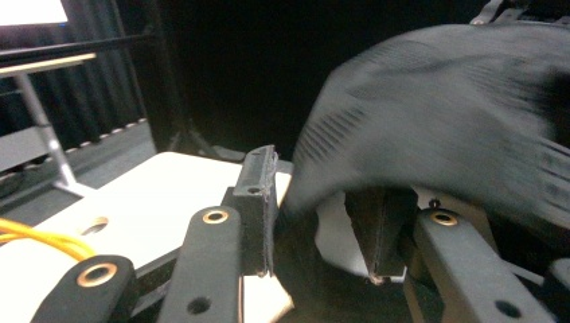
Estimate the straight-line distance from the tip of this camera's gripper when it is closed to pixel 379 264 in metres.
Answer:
0.041

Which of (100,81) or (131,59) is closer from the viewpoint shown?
(131,59)

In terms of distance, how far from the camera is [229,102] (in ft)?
5.057

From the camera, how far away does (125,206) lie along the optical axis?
19.87 inches

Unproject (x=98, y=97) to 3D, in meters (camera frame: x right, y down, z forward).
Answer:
(-1.397, -0.482, 2.171)

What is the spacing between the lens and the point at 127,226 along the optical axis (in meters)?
0.457

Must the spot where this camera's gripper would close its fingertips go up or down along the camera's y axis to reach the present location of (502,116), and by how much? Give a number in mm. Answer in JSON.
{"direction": "up", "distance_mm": 20}

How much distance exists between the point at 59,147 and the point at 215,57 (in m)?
0.976

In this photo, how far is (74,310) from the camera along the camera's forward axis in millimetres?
48

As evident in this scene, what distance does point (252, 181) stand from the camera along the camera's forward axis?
86mm

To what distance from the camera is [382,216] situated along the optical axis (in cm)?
7.8

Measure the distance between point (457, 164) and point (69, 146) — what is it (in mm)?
2562

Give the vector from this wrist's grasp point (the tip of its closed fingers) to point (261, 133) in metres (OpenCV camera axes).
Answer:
(-0.135, -0.156, 1.436)

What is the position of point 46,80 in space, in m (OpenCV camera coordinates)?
(-1.525, -0.522, 1.847)

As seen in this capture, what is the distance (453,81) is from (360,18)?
1.127 meters

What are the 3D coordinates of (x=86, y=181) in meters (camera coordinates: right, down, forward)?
(-1.206, 0.116, 1.760)

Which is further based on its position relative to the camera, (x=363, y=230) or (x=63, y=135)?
(x=63, y=135)

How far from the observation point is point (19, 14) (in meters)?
1.115

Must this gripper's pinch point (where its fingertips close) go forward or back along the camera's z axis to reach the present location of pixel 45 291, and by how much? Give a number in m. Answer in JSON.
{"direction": "forward", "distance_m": 0.243}

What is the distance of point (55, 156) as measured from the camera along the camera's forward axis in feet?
5.080

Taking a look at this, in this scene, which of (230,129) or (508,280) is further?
(230,129)

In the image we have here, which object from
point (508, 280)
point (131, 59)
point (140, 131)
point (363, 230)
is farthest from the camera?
point (140, 131)

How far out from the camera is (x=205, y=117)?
5.518 feet

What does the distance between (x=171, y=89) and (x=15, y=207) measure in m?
1.079

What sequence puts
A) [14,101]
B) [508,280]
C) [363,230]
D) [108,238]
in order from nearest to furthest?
[508,280], [363,230], [108,238], [14,101]

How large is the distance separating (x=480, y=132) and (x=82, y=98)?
253.3cm

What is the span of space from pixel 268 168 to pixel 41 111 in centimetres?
183.5
